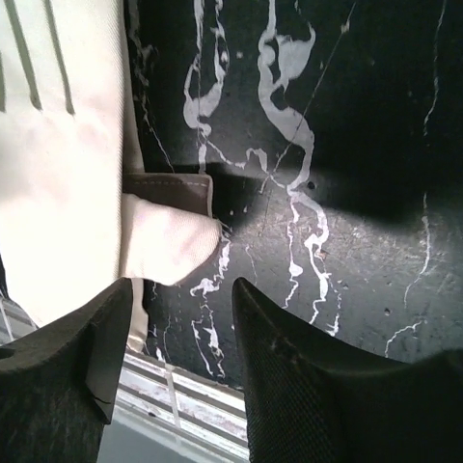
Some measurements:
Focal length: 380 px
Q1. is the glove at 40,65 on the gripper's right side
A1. No

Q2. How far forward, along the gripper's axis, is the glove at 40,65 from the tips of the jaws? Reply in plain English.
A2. The approach depth from the fingertips to the glove at 40,65 is about 10.2 centimetres.

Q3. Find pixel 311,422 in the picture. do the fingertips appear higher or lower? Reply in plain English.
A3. The fingertips are higher in the picture.

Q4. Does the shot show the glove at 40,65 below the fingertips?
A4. No.

